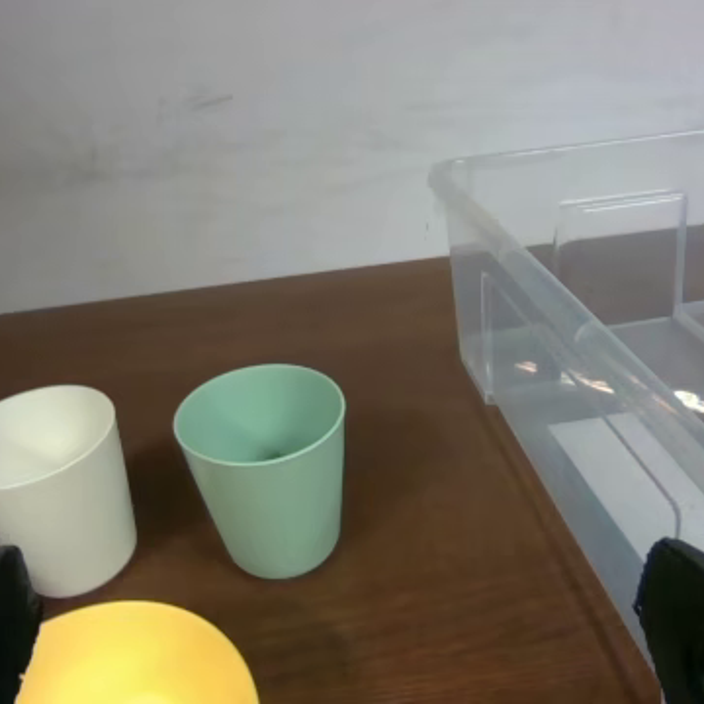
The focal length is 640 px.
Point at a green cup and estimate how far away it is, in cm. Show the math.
Position in the image: (257, 423)
Endpoints: (260, 366), (260, 575)
Apparent span = 575 − 366 = 209 px
Real span ≈ 10.1 cm
Depth = focal length × real span / apparent span = 640 × 10.1 / 209 = 30.9 cm
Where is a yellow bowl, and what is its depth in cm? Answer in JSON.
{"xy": [122, 652], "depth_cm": 25.1}
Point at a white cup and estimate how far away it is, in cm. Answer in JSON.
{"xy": [26, 499], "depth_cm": 26.4}
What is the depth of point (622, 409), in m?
0.208
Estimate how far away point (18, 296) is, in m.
0.616
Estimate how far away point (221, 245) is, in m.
0.613
